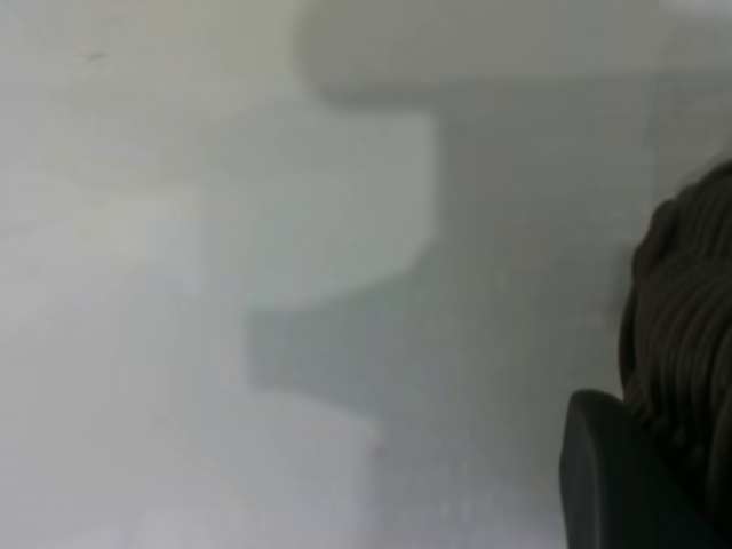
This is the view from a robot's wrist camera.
Estimate depth: the surface at column 517, row 108.
A) 1.8 cm
B) 3.9 cm
C) 18.3 cm
D) 8.5 cm
Answer: C
Not the pixel distance, the real one: how far is the surface at column 517, row 108 from the surface at column 566, row 151?
Answer: 1.7 cm
What's the range from the camera to the surface at column 577, row 283?
A) 33.1 cm
B) 19.2 cm
C) 57.0 cm
Answer: B
